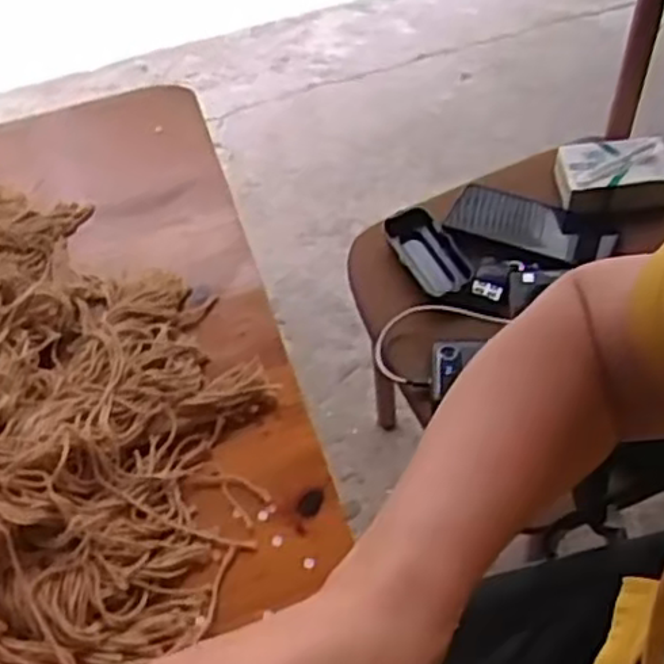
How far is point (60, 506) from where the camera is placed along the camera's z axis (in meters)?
0.415

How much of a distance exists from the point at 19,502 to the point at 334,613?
0.658ft

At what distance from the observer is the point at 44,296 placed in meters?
0.499

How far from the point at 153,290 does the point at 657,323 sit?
281 mm

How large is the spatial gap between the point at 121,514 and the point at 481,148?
1.280m

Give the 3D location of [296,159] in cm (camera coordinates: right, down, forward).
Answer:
(-6.1, -29.7, 153.3)

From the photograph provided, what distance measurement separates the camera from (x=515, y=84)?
5.406 feet

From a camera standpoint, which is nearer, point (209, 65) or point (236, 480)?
point (236, 480)

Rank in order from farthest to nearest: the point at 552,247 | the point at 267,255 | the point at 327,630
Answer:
the point at 267,255, the point at 552,247, the point at 327,630

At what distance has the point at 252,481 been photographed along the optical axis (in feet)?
1.483

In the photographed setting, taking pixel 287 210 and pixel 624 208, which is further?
pixel 287 210

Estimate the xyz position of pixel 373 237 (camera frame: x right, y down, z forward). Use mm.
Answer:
(42, -95, 893)

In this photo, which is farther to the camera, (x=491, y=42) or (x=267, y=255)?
(x=491, y=42)

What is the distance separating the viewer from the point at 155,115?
0.596 m

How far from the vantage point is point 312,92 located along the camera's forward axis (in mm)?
1609

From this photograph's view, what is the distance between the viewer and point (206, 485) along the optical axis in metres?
0.453

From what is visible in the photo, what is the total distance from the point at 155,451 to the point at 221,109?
1.251 metres

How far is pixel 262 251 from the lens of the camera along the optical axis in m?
1.392

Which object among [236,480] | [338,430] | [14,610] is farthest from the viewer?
[338,430]

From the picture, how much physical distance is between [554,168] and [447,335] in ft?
0.781

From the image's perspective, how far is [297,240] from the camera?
141.8 centimetres

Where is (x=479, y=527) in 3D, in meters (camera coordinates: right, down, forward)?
(0.052, 0.069, 0.311)

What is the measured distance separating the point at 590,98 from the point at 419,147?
0.377 metres
